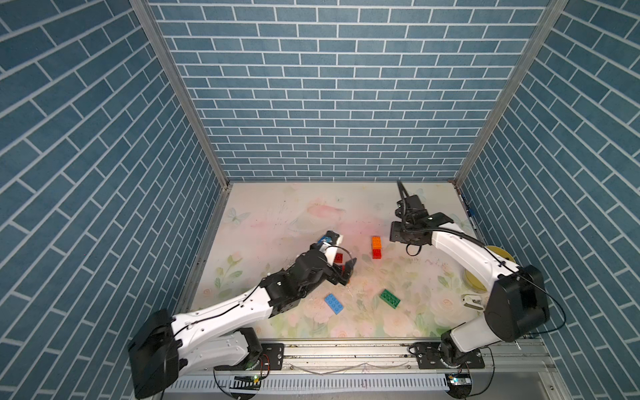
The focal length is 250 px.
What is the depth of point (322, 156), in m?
1.150
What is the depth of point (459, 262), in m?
0.554
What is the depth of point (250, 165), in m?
1.195
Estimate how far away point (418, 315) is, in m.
0.835
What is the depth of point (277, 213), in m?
1.114
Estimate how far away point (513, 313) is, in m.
0.440
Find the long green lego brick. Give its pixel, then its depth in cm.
(394, 301), 85.1 cm
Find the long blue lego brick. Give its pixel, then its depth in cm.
(330, 299), 85.3 cm
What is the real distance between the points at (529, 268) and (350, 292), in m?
0.560
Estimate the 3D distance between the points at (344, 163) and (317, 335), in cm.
74.4
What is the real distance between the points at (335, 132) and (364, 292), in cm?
65.2
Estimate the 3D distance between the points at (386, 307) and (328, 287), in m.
0.213
